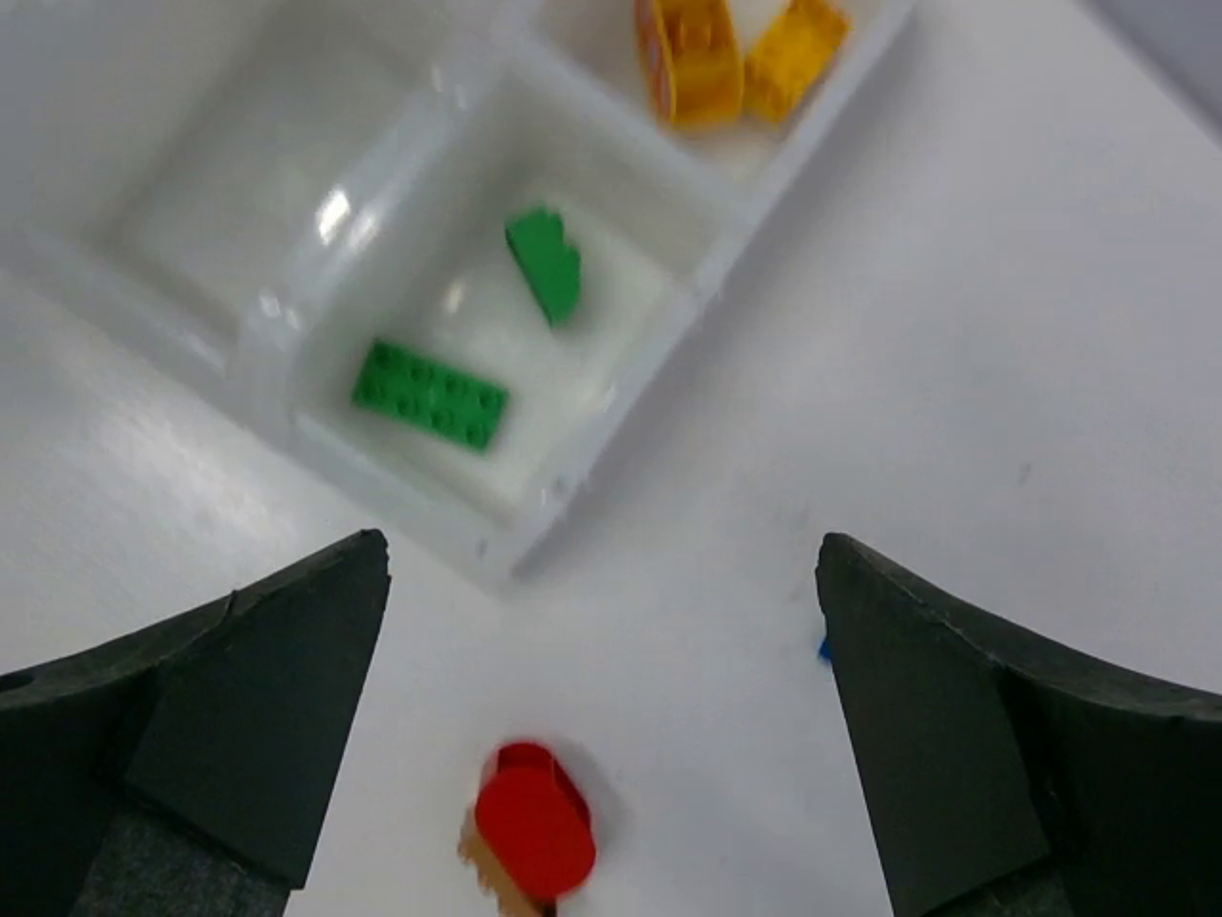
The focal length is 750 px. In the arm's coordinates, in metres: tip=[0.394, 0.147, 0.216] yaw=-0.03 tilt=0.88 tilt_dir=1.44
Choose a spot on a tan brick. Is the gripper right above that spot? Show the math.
Tan brick: pixel (501, 877)
Going straight down, the gripper lands at: (576, 505)
Gap right in the image: about -0.032 m
Gap up in the image: about -0.164 m
Image right, in the arm's axes = (cos(yaw), sin(yaw)) = (cos(-0.03), sin(-0.03)) = (1.000, -0.030)
Image up, in the arm's axes = (-sin(yaw), cos(yaw)) = (0.030, 1.000)
Move = gap right * image right + gap up * image up = -0.032 * (1.000, -0.030) + (-0.164) * (0.030, 1.000) = (-0.037, -0.163) m
Goal = tip + move = (0.394, 0.147) + (-0.037, -0.163) = (0.357, -0.016) m
Length of the move = sqrt((-0.037)^2 + (-0.163)^2) = 0.167 m
Lined up (within 0.02 m)? 0.167 >= 0.02, so no
